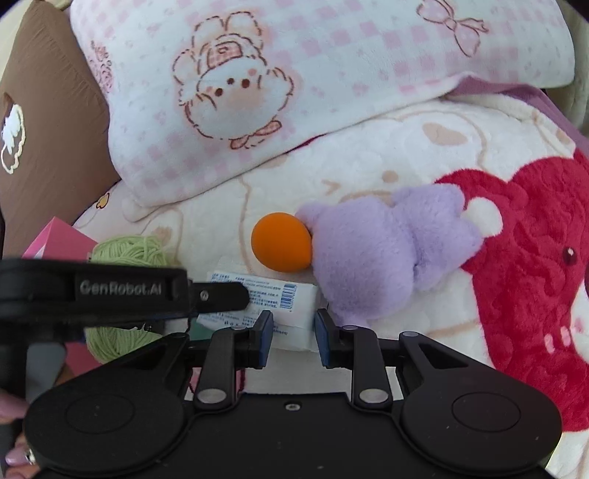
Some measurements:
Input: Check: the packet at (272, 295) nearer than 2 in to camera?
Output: No
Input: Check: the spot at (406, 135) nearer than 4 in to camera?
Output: No
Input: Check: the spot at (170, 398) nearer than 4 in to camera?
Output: Yes
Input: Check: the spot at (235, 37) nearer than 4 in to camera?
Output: No
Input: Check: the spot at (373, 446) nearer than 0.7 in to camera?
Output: No
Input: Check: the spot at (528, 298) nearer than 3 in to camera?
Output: No
